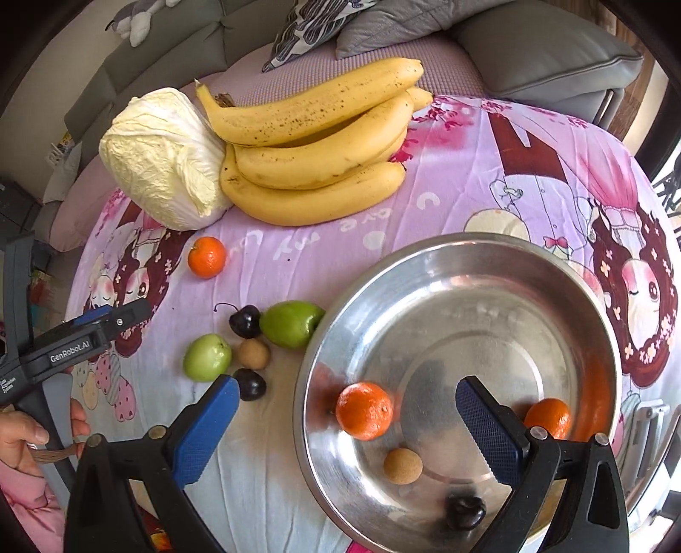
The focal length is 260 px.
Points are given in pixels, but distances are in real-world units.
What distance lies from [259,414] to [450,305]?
0.173 meters

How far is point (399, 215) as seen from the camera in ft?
0.694

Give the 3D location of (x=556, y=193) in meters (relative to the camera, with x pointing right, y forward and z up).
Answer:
(0.209, 0.180, 0.106)

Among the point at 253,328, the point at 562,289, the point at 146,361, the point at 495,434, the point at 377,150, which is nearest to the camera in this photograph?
the point at 495,434

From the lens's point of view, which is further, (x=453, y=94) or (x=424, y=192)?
(x=453, y=94)

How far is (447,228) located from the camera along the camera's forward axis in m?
0.193

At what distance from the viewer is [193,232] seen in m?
0.273

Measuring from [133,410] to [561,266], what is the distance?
0.456 metres

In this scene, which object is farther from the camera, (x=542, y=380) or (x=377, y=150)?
(x=377, y=150)

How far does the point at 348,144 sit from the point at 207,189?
0.117 m

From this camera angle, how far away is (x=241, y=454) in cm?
18.4

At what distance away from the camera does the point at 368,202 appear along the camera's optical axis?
21.8cm

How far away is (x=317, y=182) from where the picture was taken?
0.194 m

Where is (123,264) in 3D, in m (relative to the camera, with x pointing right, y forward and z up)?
(-0.344, 0.294, 0.055)

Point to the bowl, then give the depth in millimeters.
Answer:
(424, 272), 175 millimeters

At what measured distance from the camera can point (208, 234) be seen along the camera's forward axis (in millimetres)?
263

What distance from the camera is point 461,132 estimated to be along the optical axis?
0.741 feet

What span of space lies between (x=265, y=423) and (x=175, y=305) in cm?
16.6
